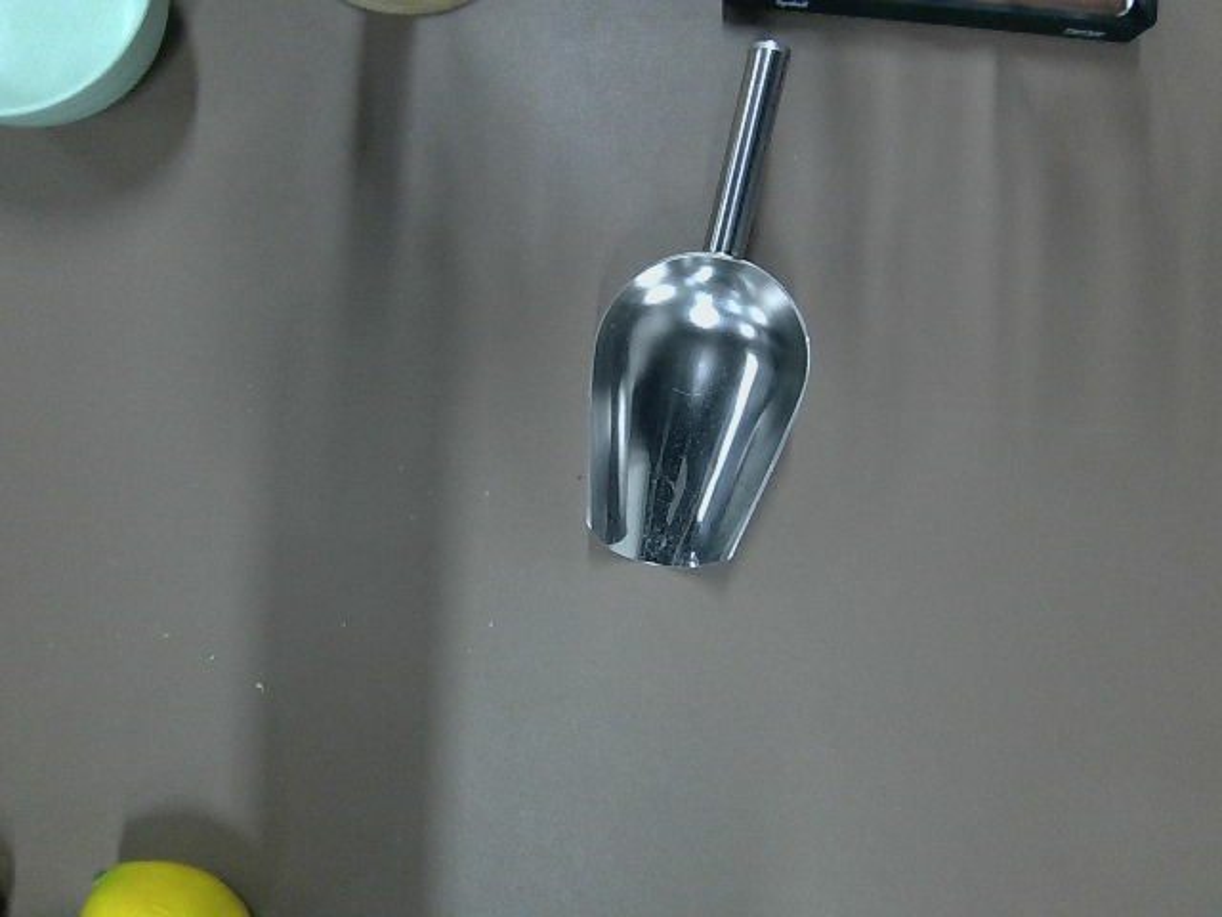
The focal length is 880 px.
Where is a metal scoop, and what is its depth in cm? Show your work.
Location: (701, 352)
Opposite edges: (621, 290), (796, 312)
Size in pixels = √((796 - 621)² + (312 - 290)²) = 176 px
Physical size ≈ 7.9 cm
Distance = focal length · physical size / size in pixels = 880 · 7.9 / 176 = 39.5 cm
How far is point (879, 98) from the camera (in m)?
0.445
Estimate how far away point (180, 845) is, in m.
0.423
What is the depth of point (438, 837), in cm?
42.8
